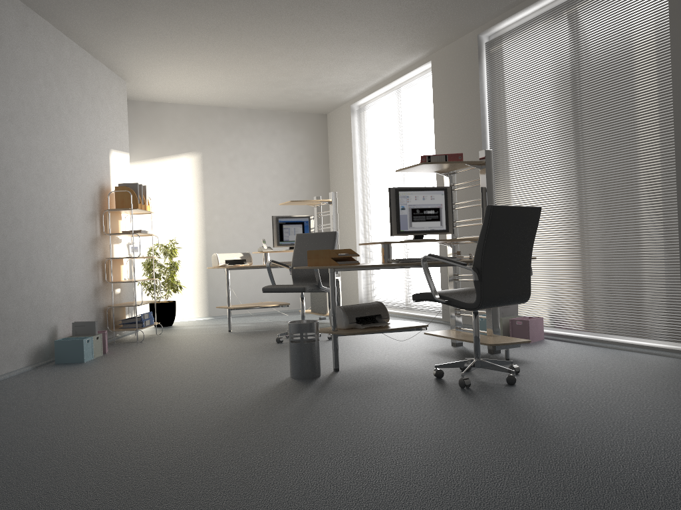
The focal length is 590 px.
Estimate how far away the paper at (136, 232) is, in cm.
646.0
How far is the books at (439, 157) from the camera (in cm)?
465.2
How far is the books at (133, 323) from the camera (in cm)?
635.0
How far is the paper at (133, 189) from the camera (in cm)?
632.1
